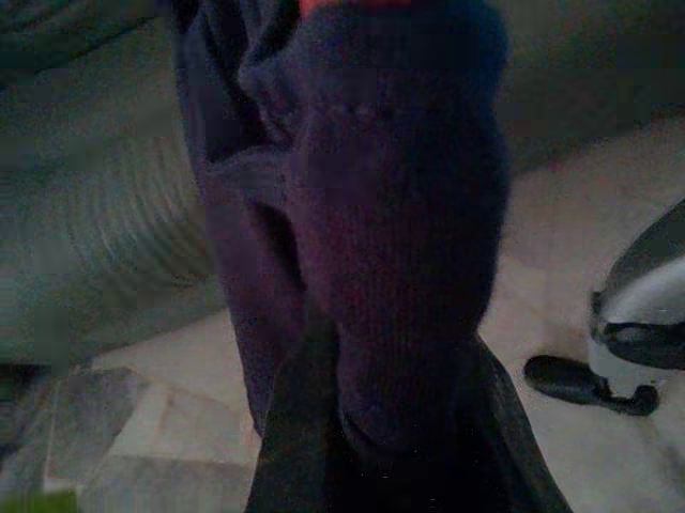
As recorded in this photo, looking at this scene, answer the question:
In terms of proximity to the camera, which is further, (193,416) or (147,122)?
(193,416)

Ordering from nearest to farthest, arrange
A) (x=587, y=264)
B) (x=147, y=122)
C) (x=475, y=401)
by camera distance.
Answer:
1. (x=475, y=401)
2. (x=147, y=122)
3. (x=587, y=264)

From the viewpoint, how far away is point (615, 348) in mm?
422

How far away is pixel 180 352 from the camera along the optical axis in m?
0.88

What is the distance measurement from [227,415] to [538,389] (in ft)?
1.81

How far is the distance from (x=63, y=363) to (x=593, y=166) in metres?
1.17

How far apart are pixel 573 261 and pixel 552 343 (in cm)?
15.4

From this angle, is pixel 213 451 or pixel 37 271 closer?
pixel 37 271

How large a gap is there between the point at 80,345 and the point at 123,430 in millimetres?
204

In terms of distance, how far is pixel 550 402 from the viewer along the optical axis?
25.95 inches

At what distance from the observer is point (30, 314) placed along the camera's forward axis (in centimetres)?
60.1

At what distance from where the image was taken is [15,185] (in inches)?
21.83

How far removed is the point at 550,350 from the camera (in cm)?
68.8

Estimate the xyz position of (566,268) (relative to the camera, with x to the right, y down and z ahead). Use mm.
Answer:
(380, 25, 740)

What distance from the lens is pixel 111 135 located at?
560 mm

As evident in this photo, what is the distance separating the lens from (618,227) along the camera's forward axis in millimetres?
754

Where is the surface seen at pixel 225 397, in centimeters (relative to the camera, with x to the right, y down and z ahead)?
(-23.1, 27.3, 82.5)

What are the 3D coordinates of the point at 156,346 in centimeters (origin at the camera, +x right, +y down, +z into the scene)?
(-39.5, 19.3, 89.9)

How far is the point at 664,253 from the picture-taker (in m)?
0.33

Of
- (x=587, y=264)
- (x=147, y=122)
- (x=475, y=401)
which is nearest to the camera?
(x=475, y=401)

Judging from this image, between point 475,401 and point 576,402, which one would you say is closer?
point 475,401

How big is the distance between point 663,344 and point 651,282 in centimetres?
8.3

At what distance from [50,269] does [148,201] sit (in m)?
0.16
